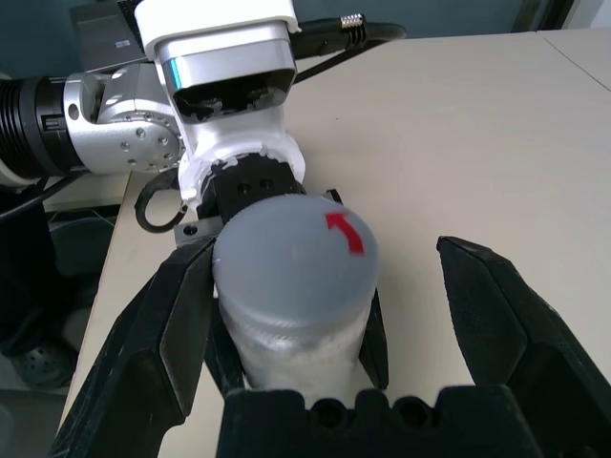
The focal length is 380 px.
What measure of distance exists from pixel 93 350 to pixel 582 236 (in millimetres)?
400

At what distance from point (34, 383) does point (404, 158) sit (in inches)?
37.90

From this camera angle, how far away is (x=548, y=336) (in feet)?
0.239

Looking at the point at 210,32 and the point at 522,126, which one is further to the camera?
the point at 522,126

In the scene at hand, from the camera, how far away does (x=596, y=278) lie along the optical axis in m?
0.291

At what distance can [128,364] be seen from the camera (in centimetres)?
7.6

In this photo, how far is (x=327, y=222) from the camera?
0.120 meters

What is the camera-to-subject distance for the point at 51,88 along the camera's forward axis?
0.199m

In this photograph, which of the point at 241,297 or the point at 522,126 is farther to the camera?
the point at 522,126

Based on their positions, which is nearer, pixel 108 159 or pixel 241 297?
pixel 241 297

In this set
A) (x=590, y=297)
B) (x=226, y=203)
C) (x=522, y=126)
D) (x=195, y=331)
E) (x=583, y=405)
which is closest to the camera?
(x=583, y=405)

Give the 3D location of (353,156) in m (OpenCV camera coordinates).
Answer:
(0.061, -0.074, 0.397)

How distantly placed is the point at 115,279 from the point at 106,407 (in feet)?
0.829

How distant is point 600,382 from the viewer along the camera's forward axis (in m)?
0.065

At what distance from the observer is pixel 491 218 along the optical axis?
0.336 meters

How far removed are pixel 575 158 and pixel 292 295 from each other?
41.9 cm

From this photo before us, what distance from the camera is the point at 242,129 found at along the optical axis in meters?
0.174

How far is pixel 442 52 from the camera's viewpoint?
563 mm

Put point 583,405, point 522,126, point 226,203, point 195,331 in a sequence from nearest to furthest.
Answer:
point 583,405 < point 195,331 < point 226,203 < point 522,126

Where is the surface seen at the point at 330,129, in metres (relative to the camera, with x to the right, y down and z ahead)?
(0.040, -0.112, 0.430)

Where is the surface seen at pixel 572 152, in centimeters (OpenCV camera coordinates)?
(29.6, -7.9, 39.5)

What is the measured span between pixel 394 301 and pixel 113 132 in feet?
0.715

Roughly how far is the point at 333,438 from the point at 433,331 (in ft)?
0.771
